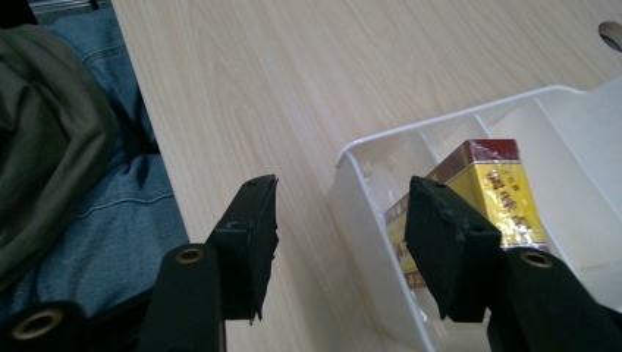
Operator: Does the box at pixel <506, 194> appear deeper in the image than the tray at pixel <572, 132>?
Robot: No
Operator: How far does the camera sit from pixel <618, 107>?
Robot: 24.2 centimetres
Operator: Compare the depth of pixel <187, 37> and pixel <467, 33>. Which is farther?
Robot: Pixel <467, 33>
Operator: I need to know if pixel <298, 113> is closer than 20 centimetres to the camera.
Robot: No
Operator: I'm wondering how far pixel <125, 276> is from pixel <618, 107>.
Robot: 43.8 centimetres
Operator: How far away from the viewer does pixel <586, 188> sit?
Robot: 22.1 centimetres
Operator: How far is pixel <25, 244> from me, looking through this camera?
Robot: 26.1 centimetres
